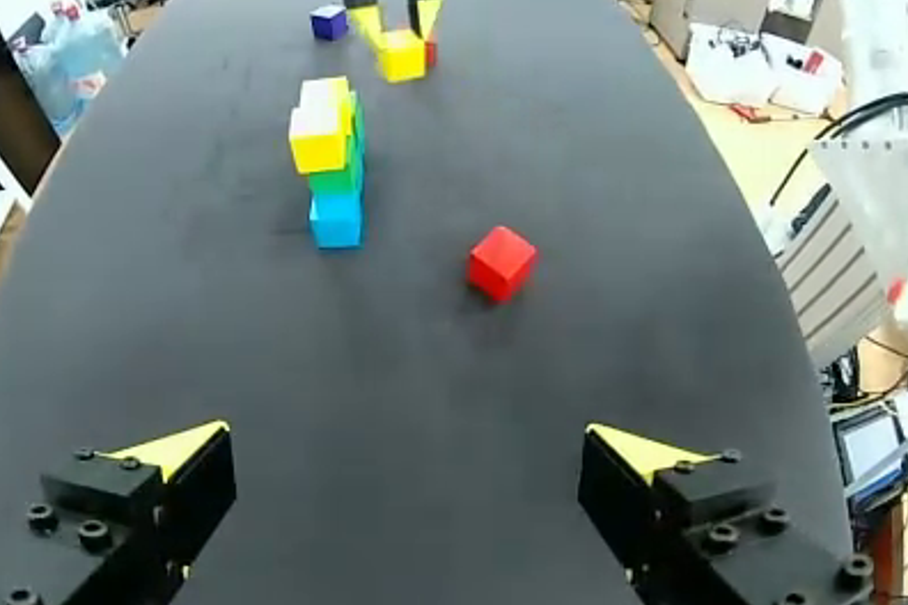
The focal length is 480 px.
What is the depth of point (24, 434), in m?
0.253
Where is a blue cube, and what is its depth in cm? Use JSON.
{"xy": [329, 21], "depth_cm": 49.1}
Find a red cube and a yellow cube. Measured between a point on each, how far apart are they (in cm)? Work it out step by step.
Red cube: at (503, 257), depth ≈ 29.3 cm
Yellow cube: at (319, 143), depth ≈ 28.1 cm
Difference across the image ≈ 13.1 cm
Depth difference = 29.3 - 28.1 = 1.2 cm
Total distance = sqrt(difference across the image^2 + depth difference^2) = sqrt(13.1^2 + 1.2^2) = 13.2 cm
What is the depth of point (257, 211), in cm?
36.2
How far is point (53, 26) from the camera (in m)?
1.600
